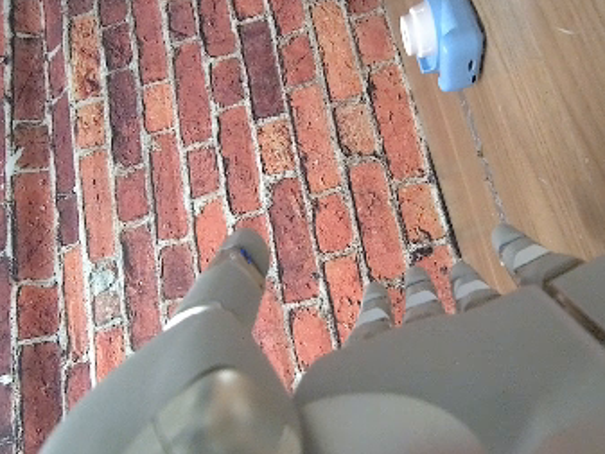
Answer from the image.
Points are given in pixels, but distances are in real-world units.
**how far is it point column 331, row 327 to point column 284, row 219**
0.175 meters

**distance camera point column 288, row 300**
0.636 meters

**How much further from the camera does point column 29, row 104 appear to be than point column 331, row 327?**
0.253 meters

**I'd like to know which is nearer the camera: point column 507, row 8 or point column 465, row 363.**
Point column 465, row 363

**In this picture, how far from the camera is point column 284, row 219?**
0.661 meters

